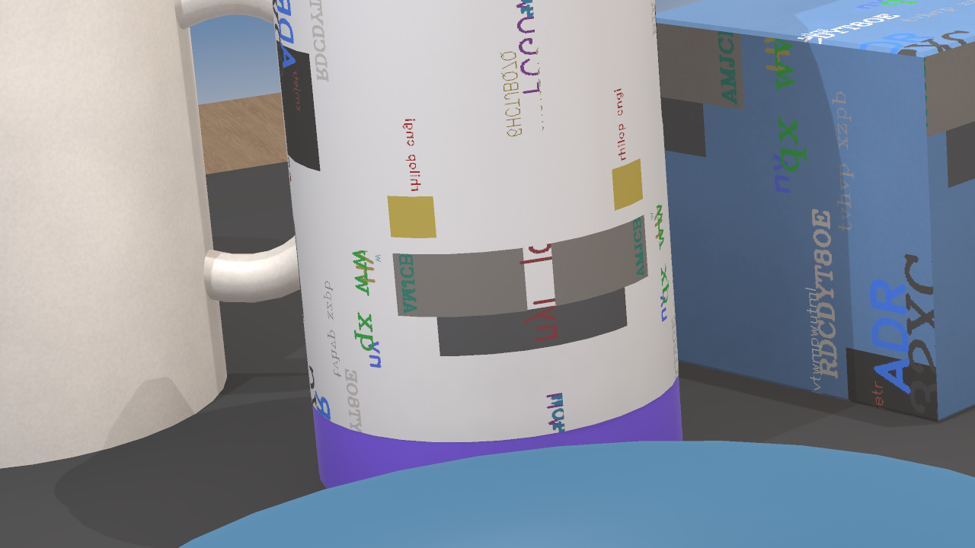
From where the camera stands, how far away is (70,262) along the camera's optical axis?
60.0cm

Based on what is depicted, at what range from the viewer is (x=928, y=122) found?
573mm

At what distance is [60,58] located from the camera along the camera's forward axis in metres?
0.590

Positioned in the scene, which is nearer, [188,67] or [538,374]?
[538,374]

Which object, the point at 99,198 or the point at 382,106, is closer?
the point at 382,106

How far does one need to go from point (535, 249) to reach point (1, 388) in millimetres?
120

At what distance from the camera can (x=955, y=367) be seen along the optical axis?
589 millimetres

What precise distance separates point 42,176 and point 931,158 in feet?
0.549

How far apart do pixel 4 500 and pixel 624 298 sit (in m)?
0.126

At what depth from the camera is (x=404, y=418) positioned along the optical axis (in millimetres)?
556

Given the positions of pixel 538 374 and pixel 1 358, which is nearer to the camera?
pixel 538 374

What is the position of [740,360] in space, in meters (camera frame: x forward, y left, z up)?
(0.623, -0.051, -0.017)

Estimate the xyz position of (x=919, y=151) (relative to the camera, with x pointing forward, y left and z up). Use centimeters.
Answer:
(57.5, -8.0, 2.3)

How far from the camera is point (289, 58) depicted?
555mm

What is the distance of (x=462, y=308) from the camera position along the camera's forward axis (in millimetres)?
547

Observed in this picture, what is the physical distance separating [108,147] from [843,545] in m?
0.175

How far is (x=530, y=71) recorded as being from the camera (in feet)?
1.761

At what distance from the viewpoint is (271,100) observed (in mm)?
5133

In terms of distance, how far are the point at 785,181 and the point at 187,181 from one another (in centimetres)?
11.9

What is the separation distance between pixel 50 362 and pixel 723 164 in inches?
5.38

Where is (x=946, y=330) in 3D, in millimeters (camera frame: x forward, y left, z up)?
(586, -86, -11)
